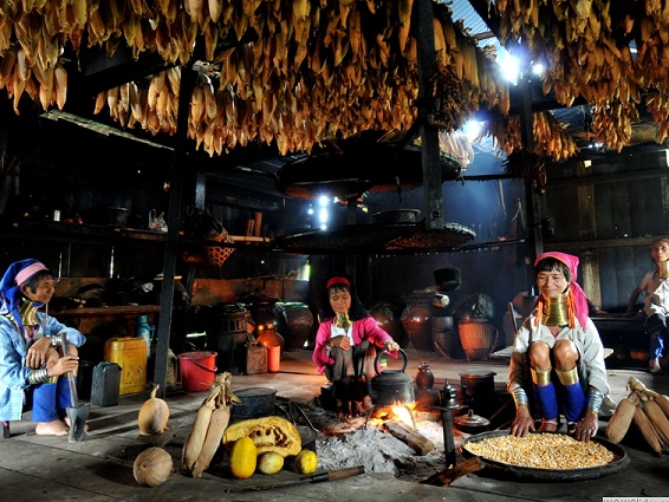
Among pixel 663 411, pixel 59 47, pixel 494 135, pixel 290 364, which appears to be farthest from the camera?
pixel 290 364

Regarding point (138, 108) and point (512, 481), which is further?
point (138, 108)

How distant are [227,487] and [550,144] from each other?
6.62m

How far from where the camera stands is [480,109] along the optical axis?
5.43 m

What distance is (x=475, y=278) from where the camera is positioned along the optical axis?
1021 cm

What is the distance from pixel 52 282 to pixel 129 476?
2.02 m

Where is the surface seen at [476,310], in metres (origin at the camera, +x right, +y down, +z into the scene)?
(2.86, 1.19, 8.57)

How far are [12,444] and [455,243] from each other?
13.4ft

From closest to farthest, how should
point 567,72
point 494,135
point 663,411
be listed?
point 663,411
point 567,72
point 494,135

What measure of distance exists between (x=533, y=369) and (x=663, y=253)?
4694mm

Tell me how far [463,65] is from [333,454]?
371 centimetres

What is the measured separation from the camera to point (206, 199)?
9454 millimetres

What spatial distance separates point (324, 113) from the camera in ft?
17.1

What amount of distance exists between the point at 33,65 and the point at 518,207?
28.9ft

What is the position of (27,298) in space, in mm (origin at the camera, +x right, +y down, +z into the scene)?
(-2709, 417, 3717)

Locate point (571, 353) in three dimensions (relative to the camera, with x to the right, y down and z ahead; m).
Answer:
(1.72, 0.75, 3.11)

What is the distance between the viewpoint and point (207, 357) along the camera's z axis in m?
5.38

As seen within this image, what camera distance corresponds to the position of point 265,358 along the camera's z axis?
22.2ft

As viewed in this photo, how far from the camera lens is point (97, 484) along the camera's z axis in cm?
249

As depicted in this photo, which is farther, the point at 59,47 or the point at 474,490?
the point at 59,47

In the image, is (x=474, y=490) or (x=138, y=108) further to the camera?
(x=138, y=108)

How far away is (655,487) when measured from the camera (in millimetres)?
2333

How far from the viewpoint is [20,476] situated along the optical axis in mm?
2623
